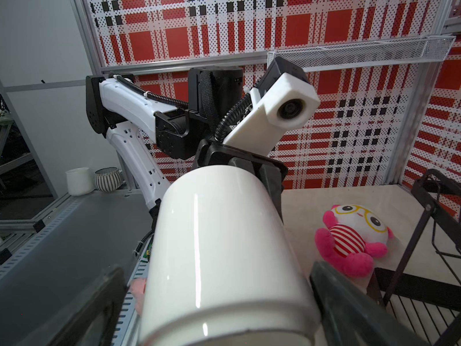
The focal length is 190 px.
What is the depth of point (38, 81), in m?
0.704
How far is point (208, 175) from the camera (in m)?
0.121
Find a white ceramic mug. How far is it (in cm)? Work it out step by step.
Pixel: (78, 176)
Edge pixels: (77, 168), (82, 194)
Size in the image = sqrt((82 - 77)^2 + (194 - 168)^2) = 26 px
Actual size ≈ 10.2 cm
Depth = focal length * actual size / size in the image = 190 * 10.2 / 26 = 74.5 cm
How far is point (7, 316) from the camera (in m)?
0.405
